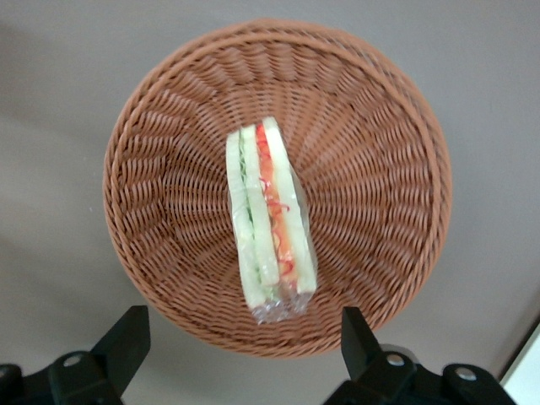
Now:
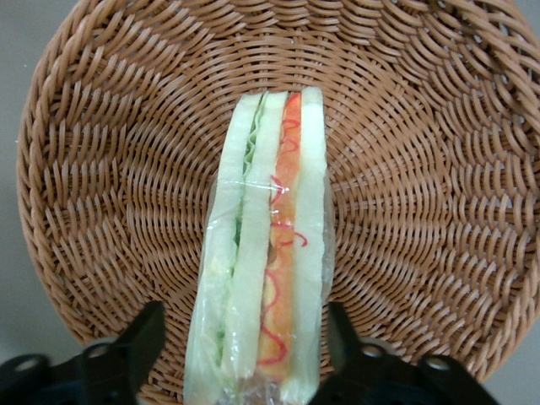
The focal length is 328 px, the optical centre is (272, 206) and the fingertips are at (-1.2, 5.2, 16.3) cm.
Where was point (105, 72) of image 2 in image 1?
[155, 126]
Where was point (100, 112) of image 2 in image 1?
[152, 150]
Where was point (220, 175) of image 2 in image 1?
[230, 187]
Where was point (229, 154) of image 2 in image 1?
[231, 173]
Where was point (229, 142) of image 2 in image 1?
[228, 166]
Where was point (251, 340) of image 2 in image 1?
[274, 266]
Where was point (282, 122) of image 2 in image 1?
[257, 144]
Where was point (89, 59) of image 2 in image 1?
[144, 120]
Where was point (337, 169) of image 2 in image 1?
[301, 160]
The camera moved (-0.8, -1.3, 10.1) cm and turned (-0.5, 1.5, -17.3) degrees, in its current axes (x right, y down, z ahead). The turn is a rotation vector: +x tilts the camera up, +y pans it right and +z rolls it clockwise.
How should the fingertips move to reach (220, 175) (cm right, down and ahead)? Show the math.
Same point in image 1: (230, 187)
Lens distortion: small
Corrected for the turn = (230, 187) rotated by (0.5, -1.5, 17.3) degrees = (229, 171)
Parallax in x = 229 - 220 = 9 px, too small to triangulate
Depth by eye: about 15.4 cm
Right of the camera = (x - centre x) * depth / focal length = (220 - 272) * 15.4 / 328 = -2.4 cm
Down from the camera = (y - centre y) * depth / focal length = (175 - 206) * 15.4 / 328 = -1.5 cm
Offset = (right, down, depth) - fingertips = (-2.4, -1.5, 15.4) - (-1.2, 5.2, 16.3) = (-1.2, -6.7, -0.9) cm
Between the fingers? no
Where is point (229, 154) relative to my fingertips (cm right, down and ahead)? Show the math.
Same point in image 1: (231, 173)
Lens distortion: small
Corrected for the turn = (231, 173) rotated by (0.5, -1.5, 17.3) degrees = (234, 158)
Parallax in x = 234 - 229 = 5 px, too small to triangulate
Depth by eye: about 15.9 cm
Right of the camera = (x - centre x) * depth / focal length = (229 - 272) * 15.9 / 328 = -2.1 cm
Down from the camera = (y - centre y) * depth / focal length = (154 - 206) * 15.9 / 328 = -2.5 cm
Offset = (right, down, depth) - fingertips = (-2.1, -2.5, 15.9) - (-1.2, 5.2, 16.3) = (-0.9, -7.7, -0.4) cm
Between the fingers? no
